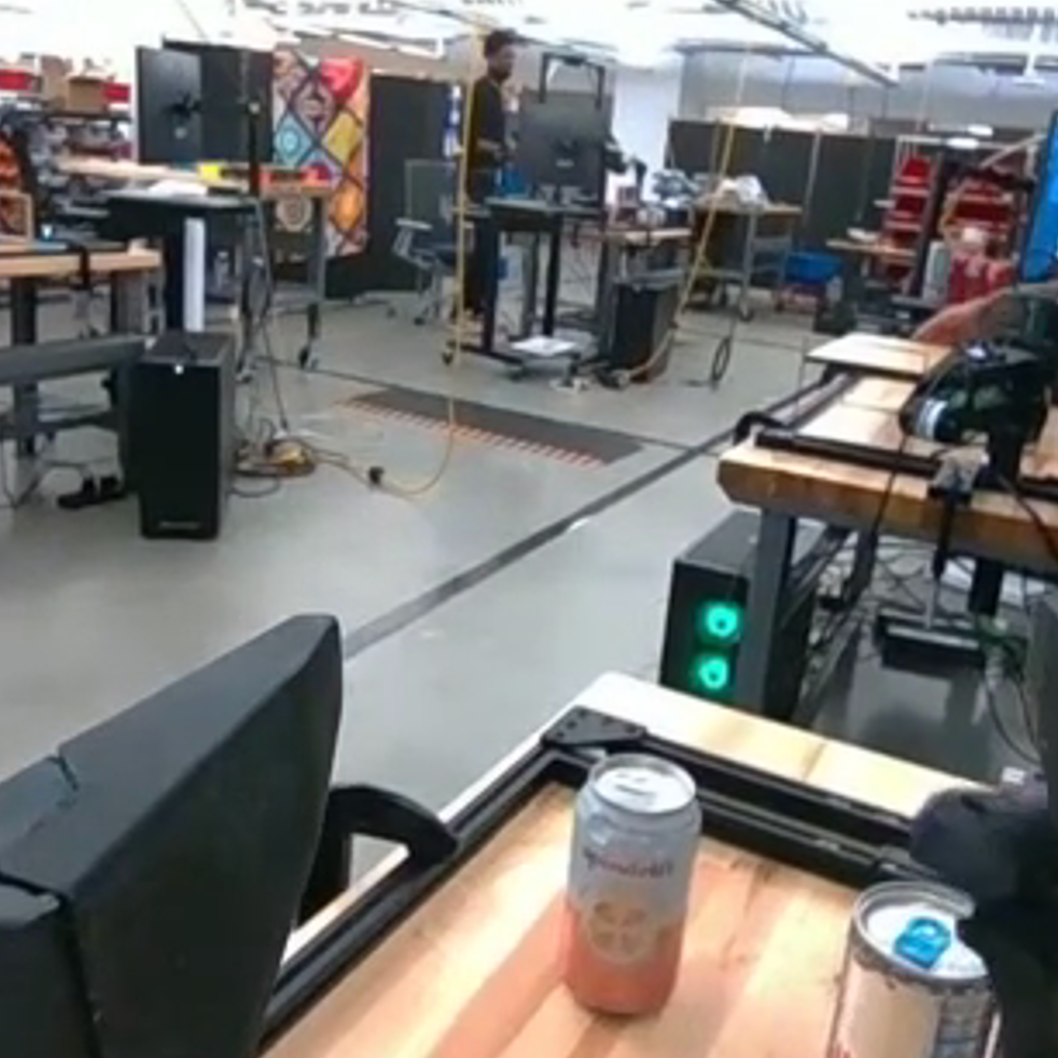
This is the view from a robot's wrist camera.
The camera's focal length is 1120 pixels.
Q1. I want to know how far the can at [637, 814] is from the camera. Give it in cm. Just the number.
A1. 55.7

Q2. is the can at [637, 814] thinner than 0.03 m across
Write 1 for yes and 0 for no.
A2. 0

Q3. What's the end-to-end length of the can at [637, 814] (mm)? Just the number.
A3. 132

